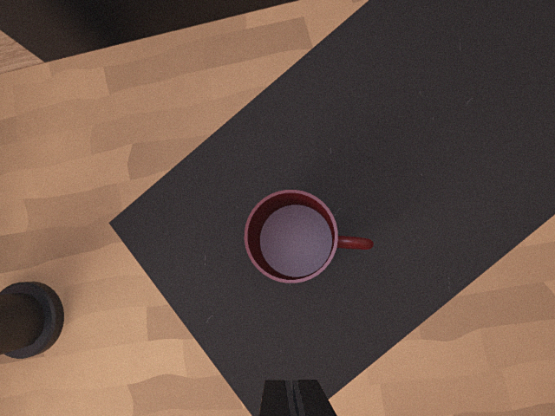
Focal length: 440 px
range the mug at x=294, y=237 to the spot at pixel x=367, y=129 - 0.151 meters
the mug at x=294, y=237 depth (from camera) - 0.499 meters
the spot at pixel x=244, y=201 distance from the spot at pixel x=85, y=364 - 0.273 meters
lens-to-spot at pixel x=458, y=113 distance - 0.503 meters
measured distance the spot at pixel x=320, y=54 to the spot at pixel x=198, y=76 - 0.153 meters
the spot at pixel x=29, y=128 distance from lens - 0.554 meters
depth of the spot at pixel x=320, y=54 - 0.527 meters
